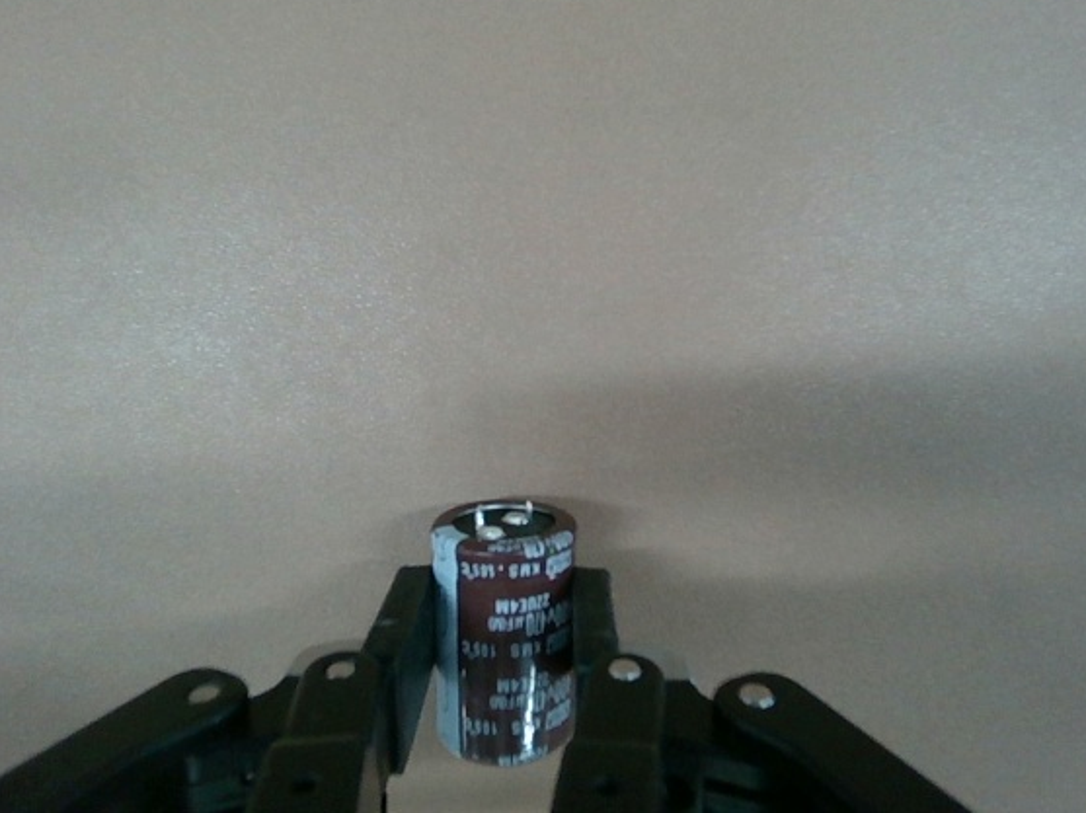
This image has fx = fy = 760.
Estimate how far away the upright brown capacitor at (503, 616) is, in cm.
15.1
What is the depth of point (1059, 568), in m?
0.181
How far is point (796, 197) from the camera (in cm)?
18.4
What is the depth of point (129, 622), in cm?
18.3
